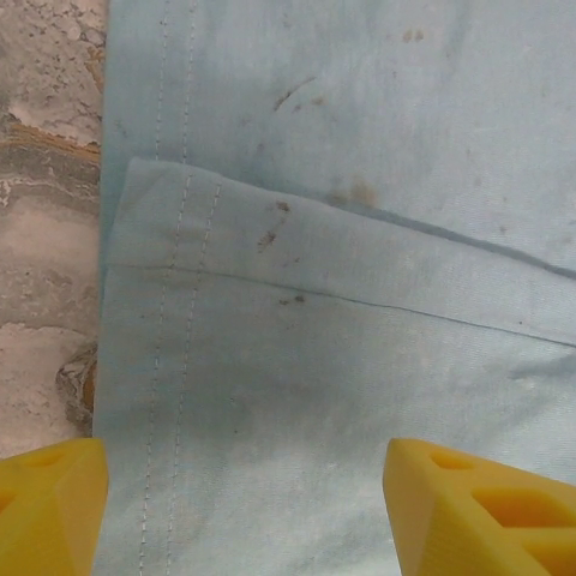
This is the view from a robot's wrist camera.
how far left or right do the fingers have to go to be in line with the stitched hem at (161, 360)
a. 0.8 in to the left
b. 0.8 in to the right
a
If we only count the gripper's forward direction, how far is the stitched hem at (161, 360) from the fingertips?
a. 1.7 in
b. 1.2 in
b
